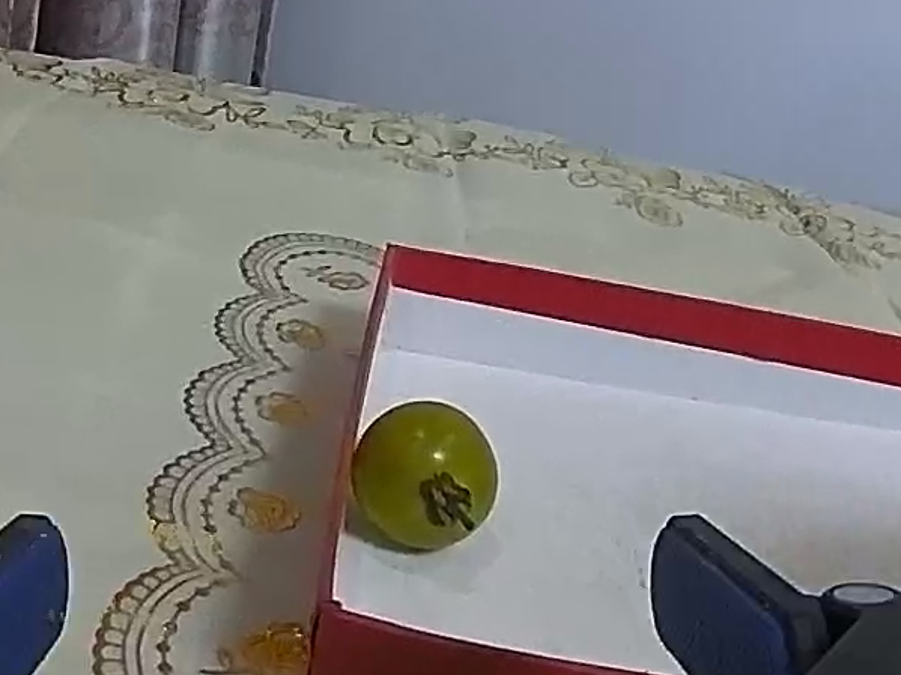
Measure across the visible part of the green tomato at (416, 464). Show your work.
Physical size ~ 3.4 cm
Edge pixels: (386, 410), (458, 539)
Size in the image = sqrt((458 - 386)**2 + (539 - 410)**2) = 148 px
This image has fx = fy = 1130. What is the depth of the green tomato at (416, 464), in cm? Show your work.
Distance from the camera = focal length * physical size / size in the image = 1130 * 3.4 / 148 = 26.0 cm
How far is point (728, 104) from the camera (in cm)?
118.1
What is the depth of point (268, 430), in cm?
30.8
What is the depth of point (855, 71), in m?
1.114
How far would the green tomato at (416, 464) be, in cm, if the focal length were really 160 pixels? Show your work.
Distance from the camera = focal length * physical size / size in the image = 160 * 3.4 / 148 = 3.7 cm
